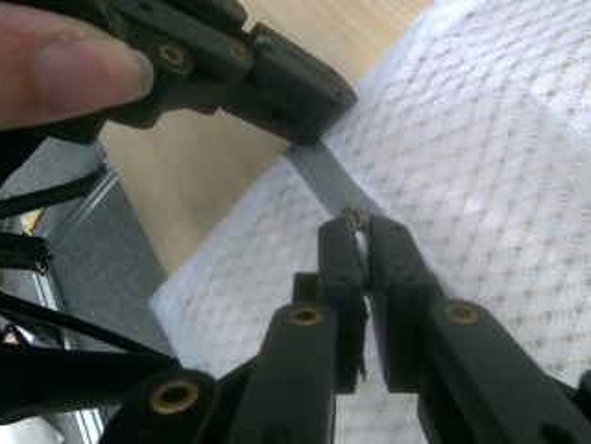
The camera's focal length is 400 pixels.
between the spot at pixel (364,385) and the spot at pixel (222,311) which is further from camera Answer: I think the spot at pixel (222,311).
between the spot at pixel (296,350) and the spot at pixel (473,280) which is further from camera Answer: I think the spot at pixel (473,280).
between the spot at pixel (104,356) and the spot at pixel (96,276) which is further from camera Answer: I think the spot at pixel (96,276).
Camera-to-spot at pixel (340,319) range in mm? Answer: 75 mm, roughly.
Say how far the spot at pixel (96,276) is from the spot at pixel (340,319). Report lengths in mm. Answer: 1142 mm or so.
